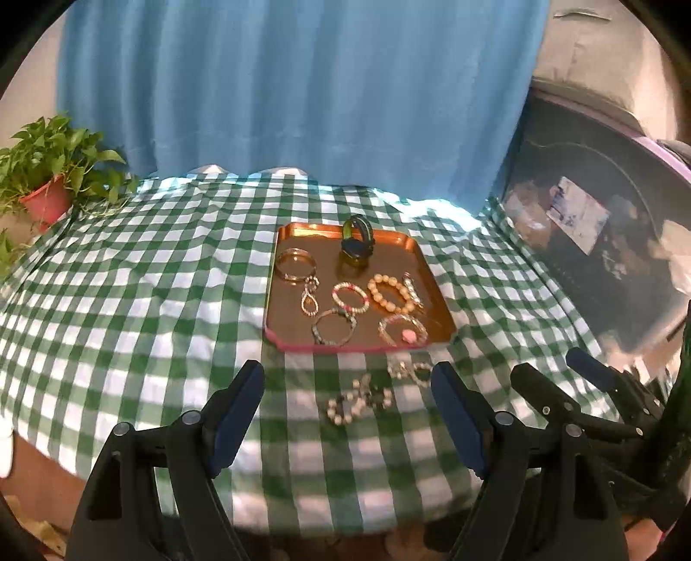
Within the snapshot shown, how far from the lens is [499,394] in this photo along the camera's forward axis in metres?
0.28

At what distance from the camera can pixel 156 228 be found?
401mm

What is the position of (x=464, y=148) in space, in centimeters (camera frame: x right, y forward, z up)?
(28.2, 51.9, 34.1)

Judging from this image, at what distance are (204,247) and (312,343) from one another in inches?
9.38

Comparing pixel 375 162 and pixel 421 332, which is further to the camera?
pixel 375 162

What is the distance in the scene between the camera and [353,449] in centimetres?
22.6

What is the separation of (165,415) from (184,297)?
0.16 meters

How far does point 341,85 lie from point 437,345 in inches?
19.75

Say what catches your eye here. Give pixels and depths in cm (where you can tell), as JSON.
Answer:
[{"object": "potted plant", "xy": [47, 181]}, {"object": "gold bangle", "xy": [295, 264]}, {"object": "upright dark green ring", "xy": [357, 242]}, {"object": "pink charm", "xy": [411, 336], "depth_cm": 33.1}, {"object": "tray", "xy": [366, 329], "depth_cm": 33.7}, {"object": "blue curtain", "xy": [302, 86], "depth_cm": 44.8}]

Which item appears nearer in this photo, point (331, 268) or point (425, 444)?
point (425, 444)

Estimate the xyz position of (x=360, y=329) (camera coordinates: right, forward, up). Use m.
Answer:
(0.018, 0.335, -0.048)

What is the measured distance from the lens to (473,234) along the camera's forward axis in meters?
0.58

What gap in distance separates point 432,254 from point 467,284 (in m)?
0.09

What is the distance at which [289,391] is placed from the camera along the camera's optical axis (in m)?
0.26

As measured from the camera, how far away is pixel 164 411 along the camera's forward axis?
0.20 metres

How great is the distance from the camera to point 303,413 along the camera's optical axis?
0.800 feet

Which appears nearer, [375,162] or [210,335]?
[210,335]

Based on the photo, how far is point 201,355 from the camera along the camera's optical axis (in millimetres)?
256
